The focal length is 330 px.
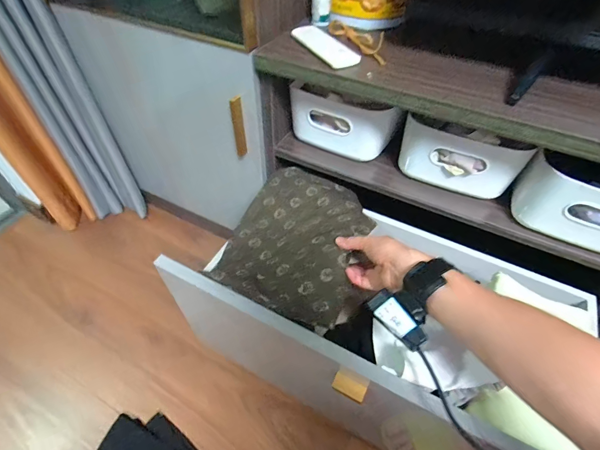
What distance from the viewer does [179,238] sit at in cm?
98.6

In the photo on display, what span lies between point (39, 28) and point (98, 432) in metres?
0.834

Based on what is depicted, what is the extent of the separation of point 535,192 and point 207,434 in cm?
73.8

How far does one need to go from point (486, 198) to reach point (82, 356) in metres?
0.923

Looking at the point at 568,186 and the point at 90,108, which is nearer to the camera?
the point at 568,186

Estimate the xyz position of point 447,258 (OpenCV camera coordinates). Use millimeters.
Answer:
(275, 63, 614)

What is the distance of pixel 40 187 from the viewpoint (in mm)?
902

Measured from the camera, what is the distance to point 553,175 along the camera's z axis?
1.479 feet

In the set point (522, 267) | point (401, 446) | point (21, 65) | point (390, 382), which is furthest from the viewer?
point (21, 65)

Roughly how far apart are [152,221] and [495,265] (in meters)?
0.938

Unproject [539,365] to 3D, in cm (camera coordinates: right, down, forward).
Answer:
(18.6, 10.9, 25.7)

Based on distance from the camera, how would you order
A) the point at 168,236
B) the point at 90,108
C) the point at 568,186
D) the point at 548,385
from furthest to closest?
the point at 168,236
the point at 90,108
the point at 568,186
the point at 548,385

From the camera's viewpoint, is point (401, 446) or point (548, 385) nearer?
point (548, 385)

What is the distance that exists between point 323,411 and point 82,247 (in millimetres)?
833

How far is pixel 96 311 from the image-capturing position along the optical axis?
2.780 ft

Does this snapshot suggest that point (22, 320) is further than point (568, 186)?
Yes

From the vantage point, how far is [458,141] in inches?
19.90

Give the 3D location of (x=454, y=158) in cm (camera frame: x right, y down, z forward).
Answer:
(24.2, -10.5, 51.8)

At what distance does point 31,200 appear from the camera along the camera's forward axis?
1013mm

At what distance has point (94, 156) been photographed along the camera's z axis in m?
0.922

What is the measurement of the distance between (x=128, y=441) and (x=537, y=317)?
0.746 metres

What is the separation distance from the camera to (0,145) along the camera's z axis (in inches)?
30.46

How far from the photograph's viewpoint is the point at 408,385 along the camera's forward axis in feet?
1.249
